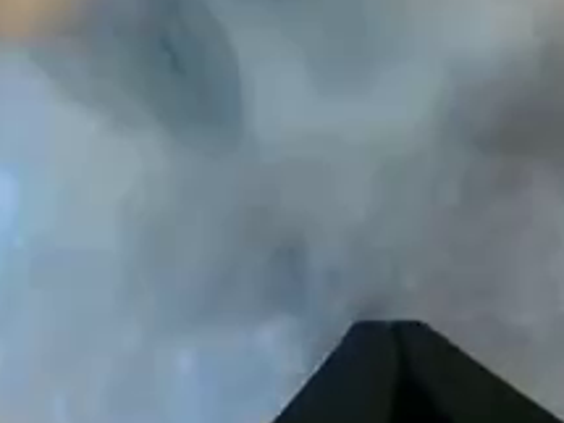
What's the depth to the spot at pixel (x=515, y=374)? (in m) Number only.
0.182
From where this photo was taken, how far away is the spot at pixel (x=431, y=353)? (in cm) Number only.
9.2
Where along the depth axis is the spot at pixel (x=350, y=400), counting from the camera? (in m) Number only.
0.079
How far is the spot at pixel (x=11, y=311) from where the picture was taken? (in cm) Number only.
23.3
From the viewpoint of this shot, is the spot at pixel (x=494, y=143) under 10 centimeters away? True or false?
False
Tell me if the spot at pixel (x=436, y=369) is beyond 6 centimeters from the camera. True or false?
True
